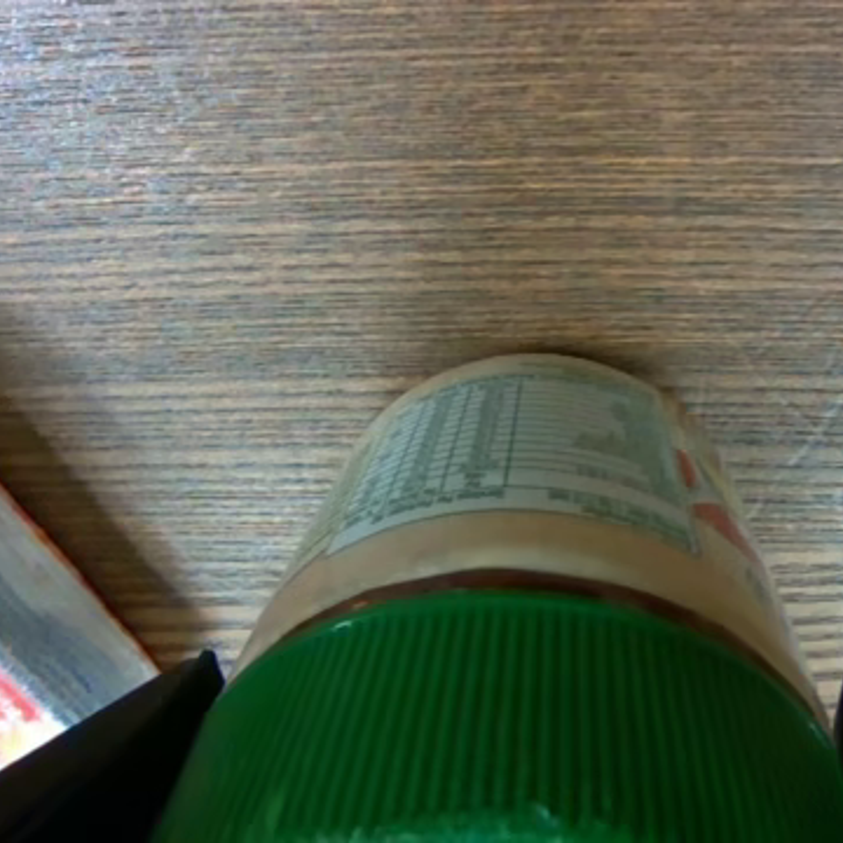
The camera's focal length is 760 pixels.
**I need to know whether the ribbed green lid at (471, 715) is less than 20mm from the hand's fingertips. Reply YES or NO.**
NO

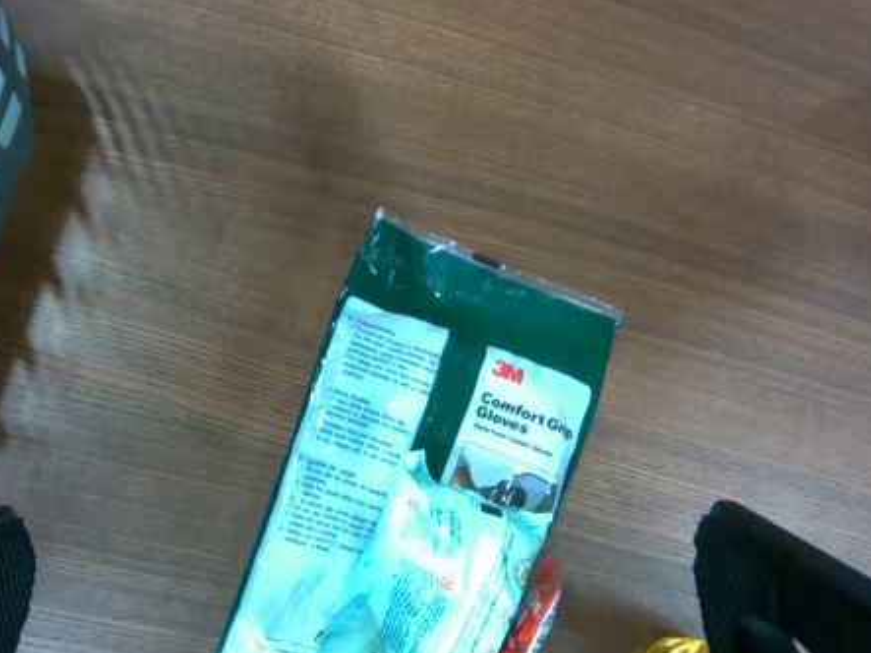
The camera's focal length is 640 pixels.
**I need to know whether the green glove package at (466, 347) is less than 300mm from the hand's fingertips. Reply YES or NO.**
YES

